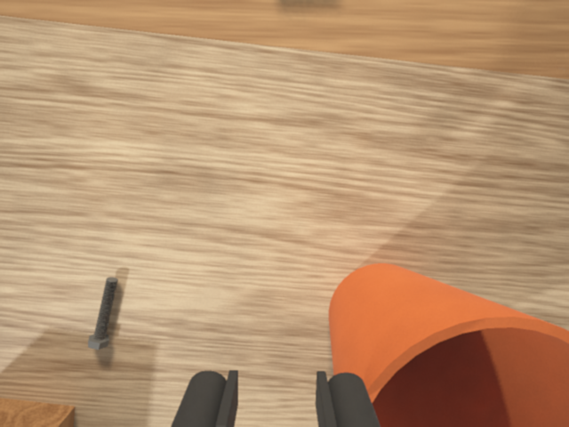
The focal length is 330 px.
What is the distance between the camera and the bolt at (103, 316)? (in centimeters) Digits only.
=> 17.4
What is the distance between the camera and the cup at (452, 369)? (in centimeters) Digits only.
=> 15.9
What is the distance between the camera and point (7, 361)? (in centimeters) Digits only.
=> 18.3
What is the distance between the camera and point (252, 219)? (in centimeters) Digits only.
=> 17.8
